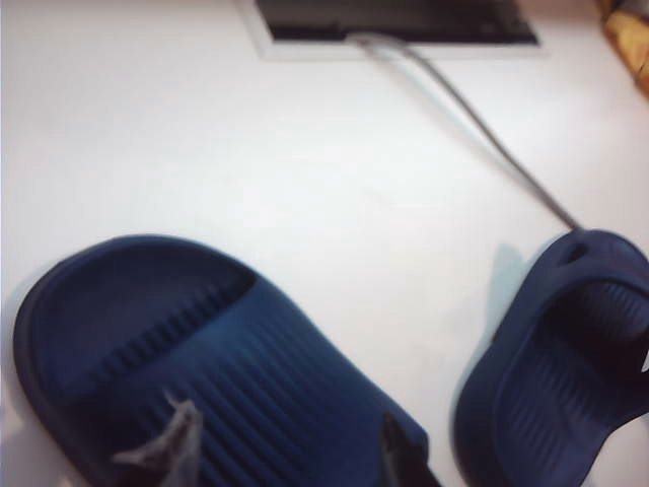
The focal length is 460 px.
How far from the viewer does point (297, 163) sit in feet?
0.971

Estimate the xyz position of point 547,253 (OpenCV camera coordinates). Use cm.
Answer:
(17.6, 0.7, 38.1)

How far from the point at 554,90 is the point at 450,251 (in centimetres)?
29.6

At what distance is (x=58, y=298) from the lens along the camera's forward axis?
0.570 feet

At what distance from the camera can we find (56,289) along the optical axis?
6.91 inches

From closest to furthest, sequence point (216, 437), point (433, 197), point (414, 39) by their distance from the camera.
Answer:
point (216, 437)
point (433, 197)
point (414, 39)

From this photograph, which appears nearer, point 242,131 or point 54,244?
point 54,244

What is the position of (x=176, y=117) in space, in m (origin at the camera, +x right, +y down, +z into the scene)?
(-0.089, -0.073, 0.264)

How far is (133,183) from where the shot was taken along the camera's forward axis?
0.779ft

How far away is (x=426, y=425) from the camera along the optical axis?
272mm

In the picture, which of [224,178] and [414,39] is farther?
[414,39]

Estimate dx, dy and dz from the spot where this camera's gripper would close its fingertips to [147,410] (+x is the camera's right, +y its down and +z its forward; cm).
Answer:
(-5.3, 1.8, 6.1)

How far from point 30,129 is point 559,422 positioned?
343 millimetres

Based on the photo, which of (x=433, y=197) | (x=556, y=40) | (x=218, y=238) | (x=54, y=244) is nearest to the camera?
(x=54, y=244)

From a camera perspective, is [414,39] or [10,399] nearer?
[10,399]

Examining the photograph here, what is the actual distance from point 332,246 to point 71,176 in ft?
0.474

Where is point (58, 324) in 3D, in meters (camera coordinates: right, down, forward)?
(-0.101, 0.029, 0.170)

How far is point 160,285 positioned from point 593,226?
423 millimetres

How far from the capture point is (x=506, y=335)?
1.030 feet

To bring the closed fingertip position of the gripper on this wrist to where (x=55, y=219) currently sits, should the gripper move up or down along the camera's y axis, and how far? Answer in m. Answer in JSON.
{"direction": "up", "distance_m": 0.049}

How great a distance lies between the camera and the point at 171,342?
174 millimetres

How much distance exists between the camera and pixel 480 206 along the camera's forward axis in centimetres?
37.6

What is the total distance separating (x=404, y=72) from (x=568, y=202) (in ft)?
0.676

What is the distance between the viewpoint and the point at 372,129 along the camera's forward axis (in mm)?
344

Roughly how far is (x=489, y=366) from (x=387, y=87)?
0.740ft

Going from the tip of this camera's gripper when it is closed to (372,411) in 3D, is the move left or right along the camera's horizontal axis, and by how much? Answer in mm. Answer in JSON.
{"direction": "right", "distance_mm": 26}

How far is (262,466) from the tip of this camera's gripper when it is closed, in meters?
0.076
